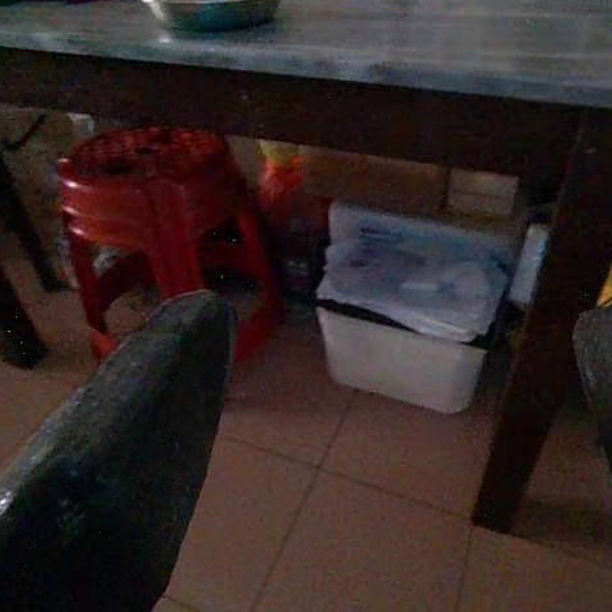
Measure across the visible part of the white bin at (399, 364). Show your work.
Physical span ≈ 28.7 cm
Edge pixels: (326, 345), (476, 384)
Span in the image = √((476 - 326)² + (384 - 345)²) = 155 px
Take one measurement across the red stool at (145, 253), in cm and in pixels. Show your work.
Physical span ≈ 34.1 cm
Edge pixels: (76, 270), (258, 226)
Span in the image = √((258 - 76)² + (270 - 226)²) = 187 px
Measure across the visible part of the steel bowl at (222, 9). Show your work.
Physical span ≈ 12.7 cm
Edge pixels: (150, 9), (276, 9)
Span in the image = 276 - 150 = 126 px
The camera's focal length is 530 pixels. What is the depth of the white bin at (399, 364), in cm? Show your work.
Distance = focal length · physical span / span in the image = 530 · 28.7 / 155 = 98.1 cm
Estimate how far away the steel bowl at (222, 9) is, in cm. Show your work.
Distance = focal length · physical span / span in the image = 530 · 12.7 / 126 = 53.4 cm
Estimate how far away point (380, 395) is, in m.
1.06
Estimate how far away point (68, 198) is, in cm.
86.1
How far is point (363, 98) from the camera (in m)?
0.48
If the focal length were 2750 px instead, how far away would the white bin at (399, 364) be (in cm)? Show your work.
Distance = focal length · physical span / span in the image = 2750 · 28.7 / 155 = 509.2 cm
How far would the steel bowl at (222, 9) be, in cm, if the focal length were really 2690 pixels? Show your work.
Distance = focal length · physical span / span in the image = 2690 · 12.7 / 126 = 271.1 cm
